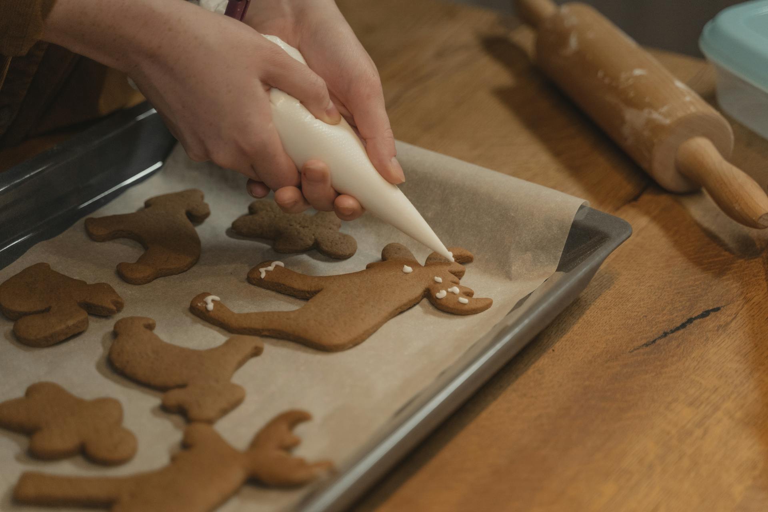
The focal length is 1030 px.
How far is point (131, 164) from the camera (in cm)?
61.5
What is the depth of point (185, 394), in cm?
45.2
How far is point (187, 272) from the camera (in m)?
0.542
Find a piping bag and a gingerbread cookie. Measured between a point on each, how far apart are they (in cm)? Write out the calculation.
Piping bag: at (345, 162), depth ≈ 50.5 cm
Gingerbread cookie: at (349, 299), depth ≈ 50.3 cm
Gap in the image plane ≈ 6.7 cm
Depth gap = 50.5 - 50.3 = 0.2 cm
Straight-line distance = sqrt(gap in the image plane^2 + depth gap^2) = sqrt(6.7^2 + 0.2^2) = 6.7 cm
